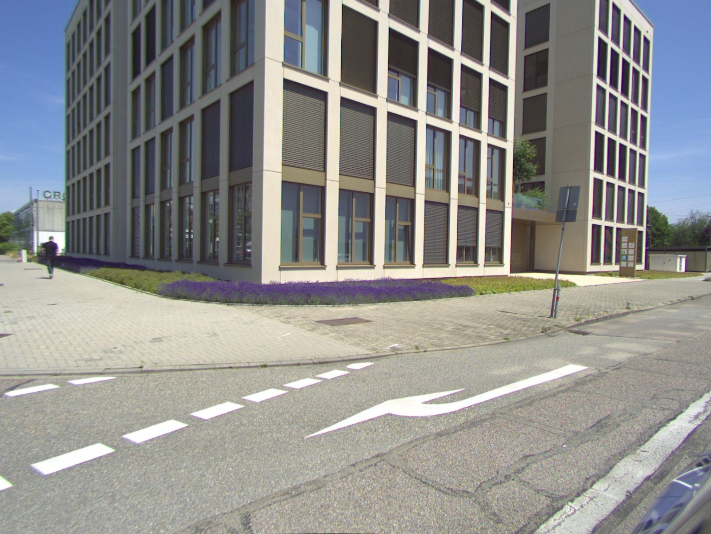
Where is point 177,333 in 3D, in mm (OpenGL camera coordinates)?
(-3407, -1211, -8260)

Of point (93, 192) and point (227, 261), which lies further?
point (93, 192)

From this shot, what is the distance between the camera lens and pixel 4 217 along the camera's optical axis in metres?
70.7

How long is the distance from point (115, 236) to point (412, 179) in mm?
22121

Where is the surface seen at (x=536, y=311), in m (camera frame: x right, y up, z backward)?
(5.16, -1.23, -12.93)

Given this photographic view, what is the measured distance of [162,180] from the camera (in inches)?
914

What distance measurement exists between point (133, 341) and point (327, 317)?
4397mm

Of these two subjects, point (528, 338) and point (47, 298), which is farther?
point (47, 298)

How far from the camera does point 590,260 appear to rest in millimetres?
34784

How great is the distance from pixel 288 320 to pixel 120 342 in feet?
11.4

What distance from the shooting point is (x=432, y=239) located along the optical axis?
858 inches

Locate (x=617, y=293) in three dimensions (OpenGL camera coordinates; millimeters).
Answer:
(11290, -1075, -19733)

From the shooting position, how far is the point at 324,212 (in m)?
17.1

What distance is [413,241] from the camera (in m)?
20.9

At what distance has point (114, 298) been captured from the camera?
1217cm

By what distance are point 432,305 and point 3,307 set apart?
11.3 m

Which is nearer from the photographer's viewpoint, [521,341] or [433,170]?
[521,341]

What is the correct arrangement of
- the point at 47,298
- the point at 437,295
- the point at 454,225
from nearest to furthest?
1. the point at 47,298
2. the point at 437,295
3. the point at 454,225

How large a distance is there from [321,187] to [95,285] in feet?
29.8

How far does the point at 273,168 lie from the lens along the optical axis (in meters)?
15.4

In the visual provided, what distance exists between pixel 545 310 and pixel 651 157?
131 ft

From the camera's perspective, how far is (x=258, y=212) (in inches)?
604

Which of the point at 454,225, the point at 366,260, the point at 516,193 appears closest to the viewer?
the point at 366,260
